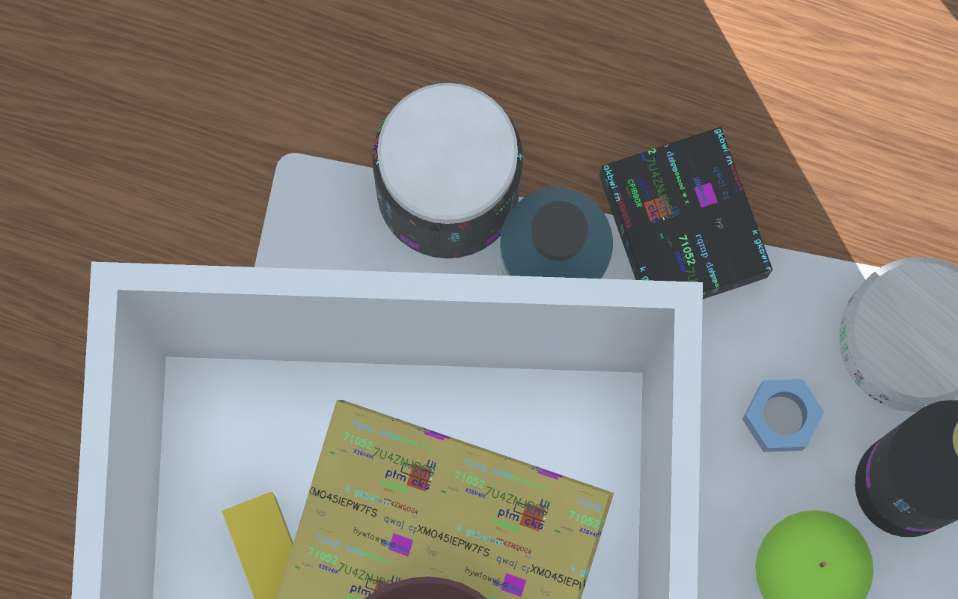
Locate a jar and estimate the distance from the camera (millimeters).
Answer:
[447, 170], 1396 millimeters

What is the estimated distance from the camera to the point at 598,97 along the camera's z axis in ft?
4.955

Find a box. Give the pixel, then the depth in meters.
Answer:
[686, 215], 1.469 meters

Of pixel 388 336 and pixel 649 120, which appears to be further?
pixel 649 120

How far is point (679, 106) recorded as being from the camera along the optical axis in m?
1.510

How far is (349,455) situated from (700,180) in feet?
0.859

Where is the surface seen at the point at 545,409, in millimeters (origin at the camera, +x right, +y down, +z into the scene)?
(38, 63, 1474)

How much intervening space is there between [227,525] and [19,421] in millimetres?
145

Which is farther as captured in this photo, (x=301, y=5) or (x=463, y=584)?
(x=301, y=5)

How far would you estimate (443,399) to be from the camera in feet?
4.836

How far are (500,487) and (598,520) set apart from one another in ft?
0.182

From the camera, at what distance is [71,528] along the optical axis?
1.464m

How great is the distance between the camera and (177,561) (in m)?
1.457

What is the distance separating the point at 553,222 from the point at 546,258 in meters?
0.023

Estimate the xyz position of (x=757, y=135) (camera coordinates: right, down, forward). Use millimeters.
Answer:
(162, -95, 1507)

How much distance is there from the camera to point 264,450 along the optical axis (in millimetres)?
1468

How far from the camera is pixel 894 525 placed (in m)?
1.430

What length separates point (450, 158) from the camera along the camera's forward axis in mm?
1397
